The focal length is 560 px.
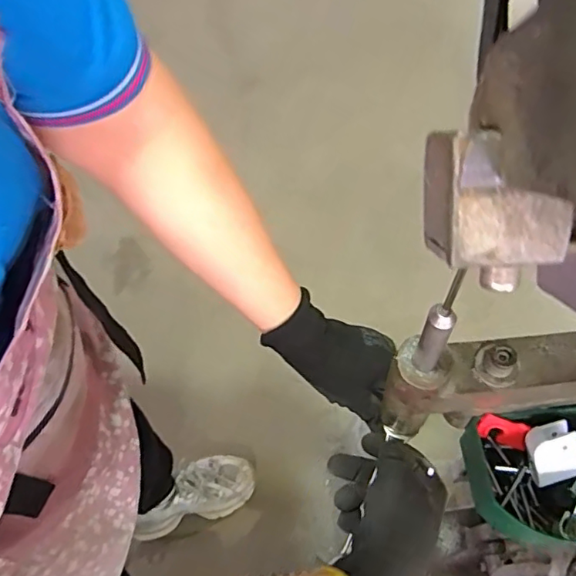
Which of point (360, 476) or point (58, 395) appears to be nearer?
point (360, 476)

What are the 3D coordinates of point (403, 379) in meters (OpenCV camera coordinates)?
(0.074, 0.059, 0.346)

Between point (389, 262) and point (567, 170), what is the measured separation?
1.726 m

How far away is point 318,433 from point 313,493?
0.461ft

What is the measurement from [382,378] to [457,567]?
2.438 ft

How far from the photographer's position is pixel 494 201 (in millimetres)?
85

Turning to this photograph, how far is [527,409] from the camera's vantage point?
0.391 metres

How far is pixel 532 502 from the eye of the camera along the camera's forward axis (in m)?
0.411

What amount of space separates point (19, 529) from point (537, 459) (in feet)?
1.524

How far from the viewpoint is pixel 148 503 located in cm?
103.6

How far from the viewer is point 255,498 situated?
4.044 ft

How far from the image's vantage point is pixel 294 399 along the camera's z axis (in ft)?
4.466

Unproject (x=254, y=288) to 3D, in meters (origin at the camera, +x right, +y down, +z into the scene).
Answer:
(-0.023, 0.003, 0.426)

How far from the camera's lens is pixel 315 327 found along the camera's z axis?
0.462 m

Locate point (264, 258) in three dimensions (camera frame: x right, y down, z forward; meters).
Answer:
(-0.015, -0.019, 0.423)

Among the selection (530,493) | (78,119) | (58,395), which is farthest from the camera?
(58,395)

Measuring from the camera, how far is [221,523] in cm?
120.1

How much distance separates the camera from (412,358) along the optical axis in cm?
34.4

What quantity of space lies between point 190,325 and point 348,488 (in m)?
1.128

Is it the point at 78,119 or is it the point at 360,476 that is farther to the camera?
the point at 360,476

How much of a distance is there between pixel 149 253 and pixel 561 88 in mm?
1596

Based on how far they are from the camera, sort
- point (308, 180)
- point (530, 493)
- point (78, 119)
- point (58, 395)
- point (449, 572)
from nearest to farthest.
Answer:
1. point (78, 119)
2. point (530, 493)
3. point (58, 395)
4. point (449, 572)
5. point (308, 180)
